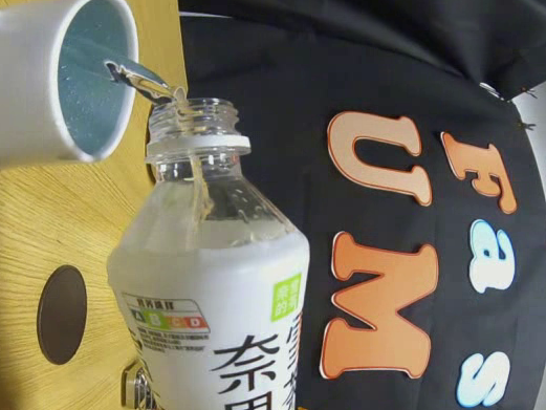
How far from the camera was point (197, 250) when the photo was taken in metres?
0.073

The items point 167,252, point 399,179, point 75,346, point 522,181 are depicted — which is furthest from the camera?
point 522,181

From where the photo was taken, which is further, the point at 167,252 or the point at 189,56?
the point at 189,56

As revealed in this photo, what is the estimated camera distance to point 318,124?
2.748 ft

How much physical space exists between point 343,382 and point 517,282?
671mm

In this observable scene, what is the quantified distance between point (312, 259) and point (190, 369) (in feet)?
2.079

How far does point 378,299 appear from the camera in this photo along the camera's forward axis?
27.28 inches

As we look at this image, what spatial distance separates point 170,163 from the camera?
0.292 feet

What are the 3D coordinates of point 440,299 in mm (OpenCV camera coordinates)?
(413, 239, 735)

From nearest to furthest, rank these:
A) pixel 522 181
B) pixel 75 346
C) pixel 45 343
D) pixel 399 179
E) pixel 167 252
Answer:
pixel 167 252
pixel 45 343
pixel 75 346
pixel 399 179
pixel 522 181

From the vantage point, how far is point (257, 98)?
0.834 metres

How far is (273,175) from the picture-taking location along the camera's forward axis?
756 mm

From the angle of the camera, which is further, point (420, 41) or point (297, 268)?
point (420, 41)

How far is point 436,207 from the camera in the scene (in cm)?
82.9

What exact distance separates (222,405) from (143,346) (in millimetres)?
29

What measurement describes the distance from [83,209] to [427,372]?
797 millimetres

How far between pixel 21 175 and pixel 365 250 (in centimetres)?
66.9

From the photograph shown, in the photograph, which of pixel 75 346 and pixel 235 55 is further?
pixel 235 55

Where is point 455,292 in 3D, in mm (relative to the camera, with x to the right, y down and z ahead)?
(466, 224, 754)

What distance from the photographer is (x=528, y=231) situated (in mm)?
933

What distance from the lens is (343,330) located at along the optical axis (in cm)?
65.2

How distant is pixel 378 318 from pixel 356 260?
5.96 inches

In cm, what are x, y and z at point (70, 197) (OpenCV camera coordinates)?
(-17.2, -1.5, 26.1)
